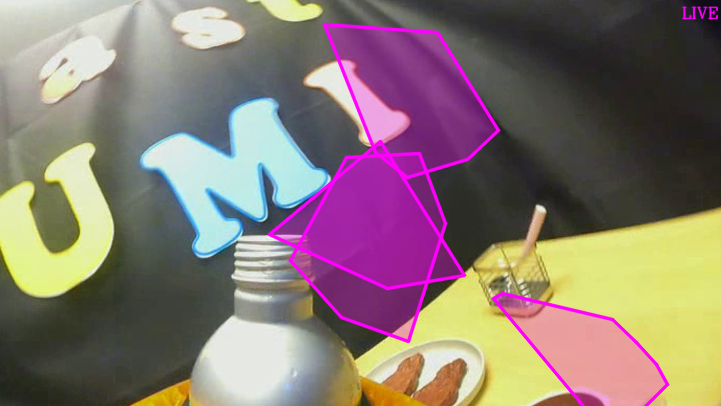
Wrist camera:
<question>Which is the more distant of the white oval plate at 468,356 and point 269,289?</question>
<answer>The white oval plate at 468,356</answer>
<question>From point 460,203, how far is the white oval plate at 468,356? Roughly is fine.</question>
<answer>53 centimetres</answer>
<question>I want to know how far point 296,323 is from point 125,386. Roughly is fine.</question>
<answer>61 centimetres</answer>
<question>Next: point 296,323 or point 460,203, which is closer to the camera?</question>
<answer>Point 296,323</answer>
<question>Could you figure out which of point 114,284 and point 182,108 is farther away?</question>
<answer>Point 182,108</answer>
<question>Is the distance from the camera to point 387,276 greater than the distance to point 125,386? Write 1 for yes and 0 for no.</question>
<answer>1</answer>
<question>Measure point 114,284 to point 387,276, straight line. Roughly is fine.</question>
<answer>55 centimetres</answer>
